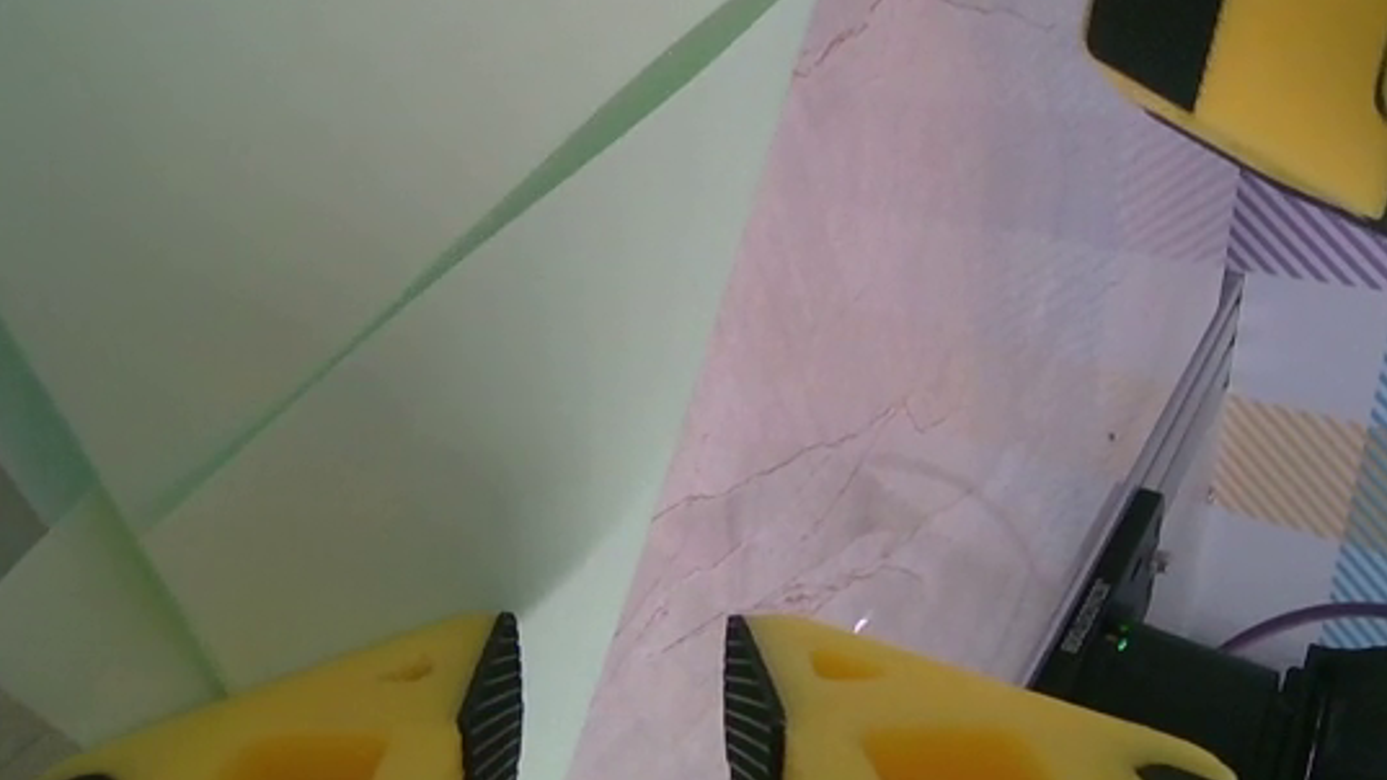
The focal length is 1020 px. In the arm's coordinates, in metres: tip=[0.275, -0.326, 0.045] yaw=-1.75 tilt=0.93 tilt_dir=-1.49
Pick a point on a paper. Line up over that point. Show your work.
Paper: pixel (293, 99)
Going straight down, the gripper lands at: (426, 575)
Error right in the image ≈ -0.011 m
Error up in the image ≈ 0.052 m
Image right, in the arm's axes = (cos(yaw), sin(yaw)) = (cos(-1.75), sin(-1.75)) = (-0.178, -0.984)
Image up, in the arm's axes = (-sin(yaw), cos(yaw)) = (0.984, -0.178)
Move = error right · image right + error up · image up = -0.011 · (-0.178, -0.984) + 0.052 · (0.984, -0.178) = (0.053, 0.002) m
Goal = tip + move = (0.275, -0.326) + (0.053, 0.002) = (0.328, -0.324) m
Distance to move = √(0.053² + 0.002²) = 0.053 m
Lined up to begin with (within 0.02 m)? 0.053 ≥ 0.02, so no
